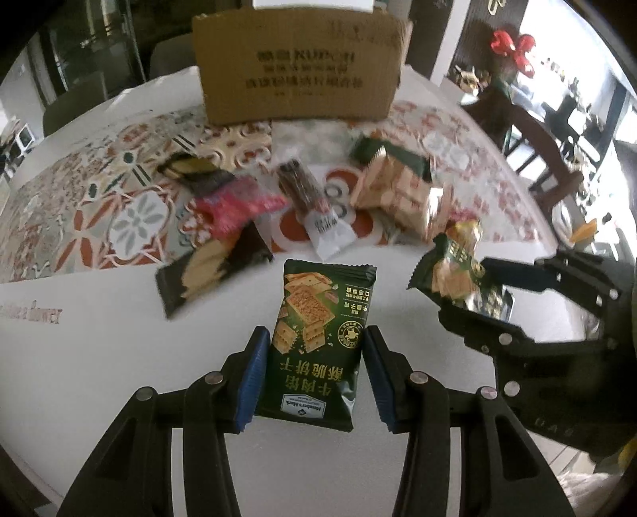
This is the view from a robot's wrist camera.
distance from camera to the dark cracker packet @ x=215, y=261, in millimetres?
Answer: 160 millimetres
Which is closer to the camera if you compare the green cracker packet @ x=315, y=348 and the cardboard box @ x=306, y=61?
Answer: the green cracker packet
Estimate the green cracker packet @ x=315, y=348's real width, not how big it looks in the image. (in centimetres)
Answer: 4.3 centimetres
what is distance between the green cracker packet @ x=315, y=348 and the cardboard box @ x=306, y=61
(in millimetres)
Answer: 268 millimetres
